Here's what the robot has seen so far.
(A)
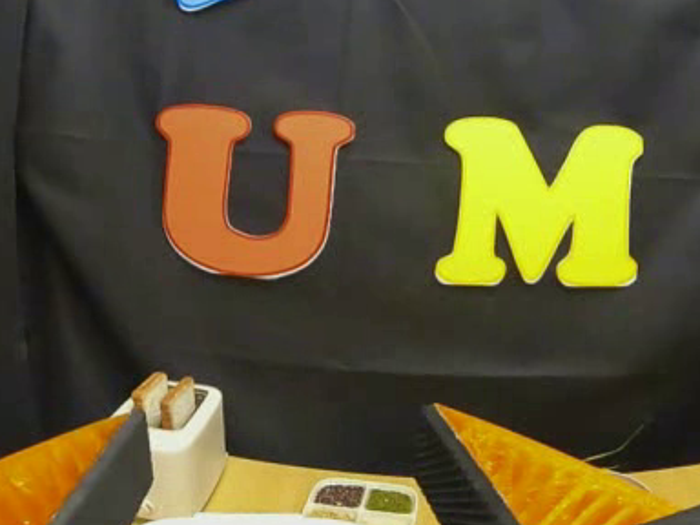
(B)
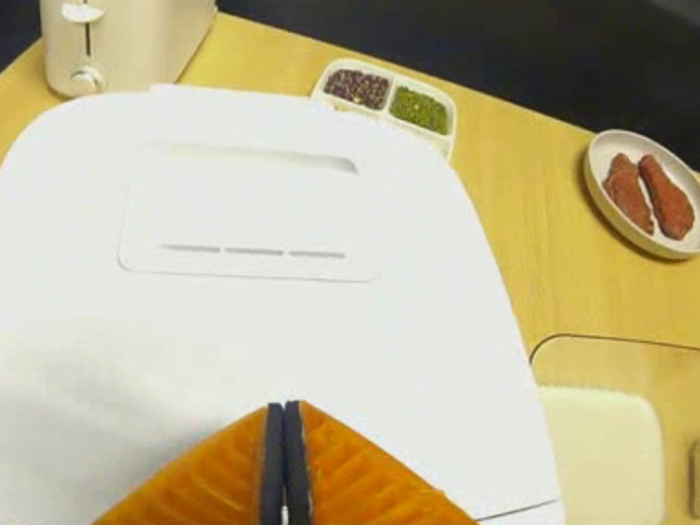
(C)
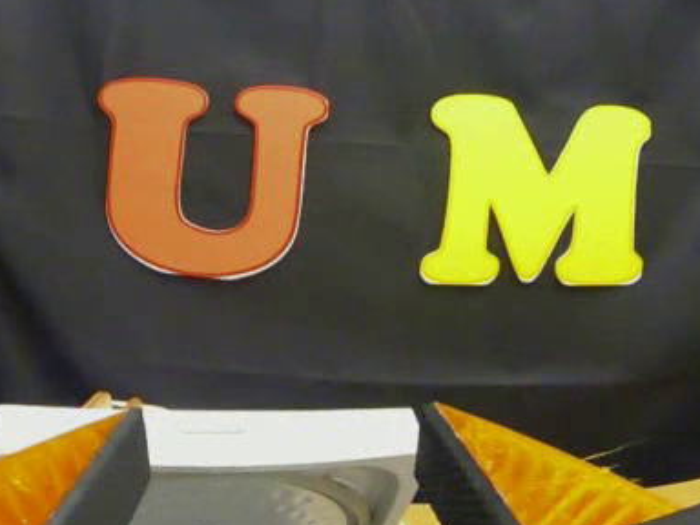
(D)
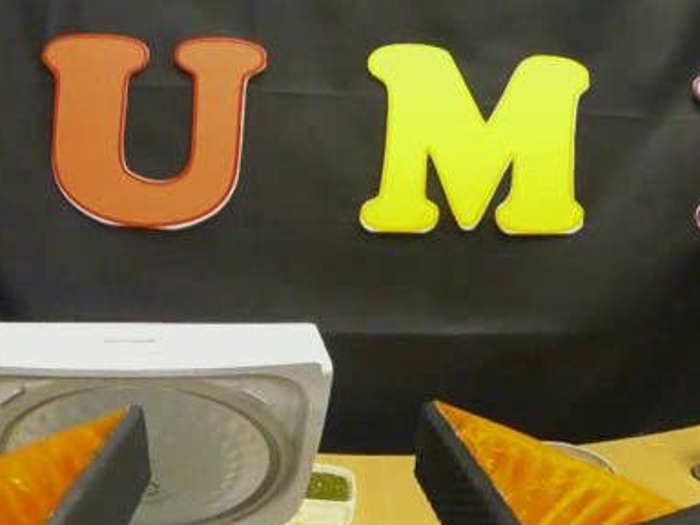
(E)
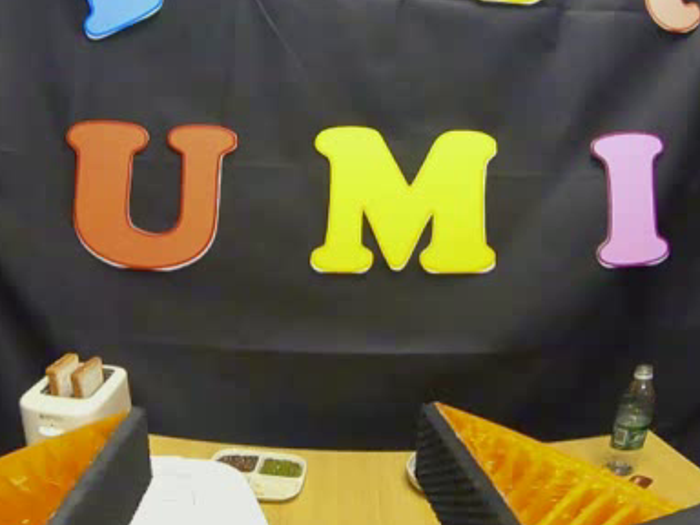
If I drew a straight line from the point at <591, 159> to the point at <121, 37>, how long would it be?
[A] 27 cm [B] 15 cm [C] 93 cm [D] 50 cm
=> [C] 93 cm
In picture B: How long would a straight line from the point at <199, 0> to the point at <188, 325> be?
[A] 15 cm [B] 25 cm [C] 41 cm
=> [C] 41 cm
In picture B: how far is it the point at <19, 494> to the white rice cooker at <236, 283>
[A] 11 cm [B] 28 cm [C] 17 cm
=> [A] 11 cm
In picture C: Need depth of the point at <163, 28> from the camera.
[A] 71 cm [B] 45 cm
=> [A] 71 cm
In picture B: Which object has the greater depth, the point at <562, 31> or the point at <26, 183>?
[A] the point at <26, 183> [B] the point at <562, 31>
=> [B] the point at <562, 31>
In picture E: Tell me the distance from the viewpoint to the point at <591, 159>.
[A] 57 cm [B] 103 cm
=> [B] 103 cm
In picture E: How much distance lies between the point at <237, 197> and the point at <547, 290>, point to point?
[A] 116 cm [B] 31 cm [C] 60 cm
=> [C] 60 cm
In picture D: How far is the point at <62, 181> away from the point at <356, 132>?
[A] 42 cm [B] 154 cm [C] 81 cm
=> [A] 42 cm
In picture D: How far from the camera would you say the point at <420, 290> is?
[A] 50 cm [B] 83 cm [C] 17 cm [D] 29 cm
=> [B] 83 cm
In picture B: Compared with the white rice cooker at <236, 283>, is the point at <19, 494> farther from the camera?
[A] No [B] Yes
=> [A] No
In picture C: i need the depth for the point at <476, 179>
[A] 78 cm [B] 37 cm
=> [A] 78 cm
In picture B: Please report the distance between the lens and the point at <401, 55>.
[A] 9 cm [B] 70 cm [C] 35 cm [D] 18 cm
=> [B] 70 cm
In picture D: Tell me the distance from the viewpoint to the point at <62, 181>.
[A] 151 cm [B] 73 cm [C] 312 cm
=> [B] 73 cm
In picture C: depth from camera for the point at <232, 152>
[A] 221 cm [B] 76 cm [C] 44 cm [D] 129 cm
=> [B] 76 cm
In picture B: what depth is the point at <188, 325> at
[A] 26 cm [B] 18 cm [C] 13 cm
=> [B] 18 cm
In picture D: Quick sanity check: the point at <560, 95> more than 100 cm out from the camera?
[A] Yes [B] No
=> [B] No
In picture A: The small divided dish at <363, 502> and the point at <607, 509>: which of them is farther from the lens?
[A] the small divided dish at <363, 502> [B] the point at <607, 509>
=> [A] the small divided dish at <363, 502>
